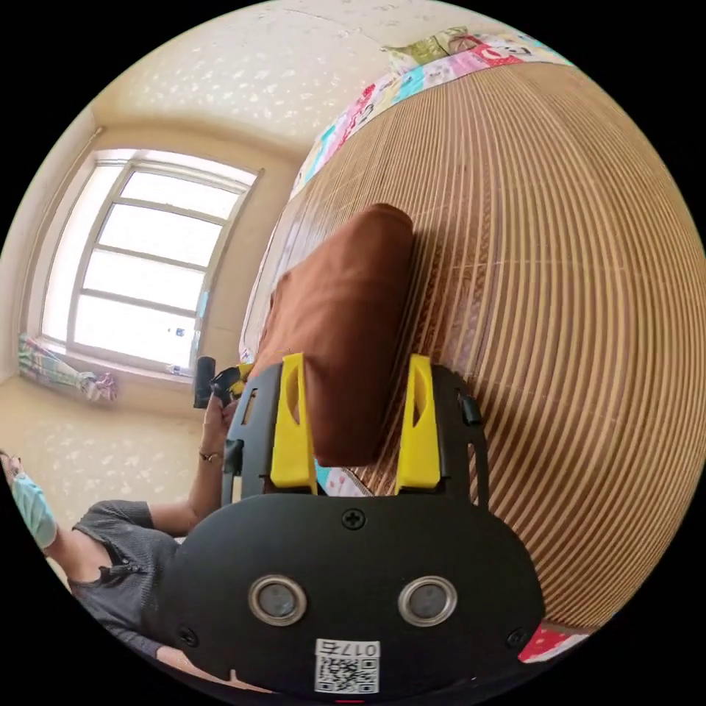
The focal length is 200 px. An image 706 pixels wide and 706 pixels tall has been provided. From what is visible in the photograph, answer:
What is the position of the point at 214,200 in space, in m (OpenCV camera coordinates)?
(-1.341, -1.535, 1.345)

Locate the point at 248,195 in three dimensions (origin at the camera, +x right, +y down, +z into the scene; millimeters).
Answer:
(-916, -1432, 1320)

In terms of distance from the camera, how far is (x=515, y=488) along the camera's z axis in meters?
0.096

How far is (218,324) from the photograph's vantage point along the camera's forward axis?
149.2cm

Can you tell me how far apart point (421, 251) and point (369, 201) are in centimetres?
20.6

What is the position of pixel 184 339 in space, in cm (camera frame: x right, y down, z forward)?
(-143.7, -17.8, 140.5)

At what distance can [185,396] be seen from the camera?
1.436 m

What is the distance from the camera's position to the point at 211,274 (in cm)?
140.0

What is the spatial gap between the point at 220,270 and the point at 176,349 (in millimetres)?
779

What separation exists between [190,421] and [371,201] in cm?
210.5

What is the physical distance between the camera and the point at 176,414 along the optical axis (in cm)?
140.3

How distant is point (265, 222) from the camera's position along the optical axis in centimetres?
144.9

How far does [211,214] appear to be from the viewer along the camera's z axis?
4.486 ft

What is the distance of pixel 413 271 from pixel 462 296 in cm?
7.2

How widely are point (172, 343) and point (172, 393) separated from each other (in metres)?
0.436

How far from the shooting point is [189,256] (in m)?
1.346

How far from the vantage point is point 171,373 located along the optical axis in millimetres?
1385
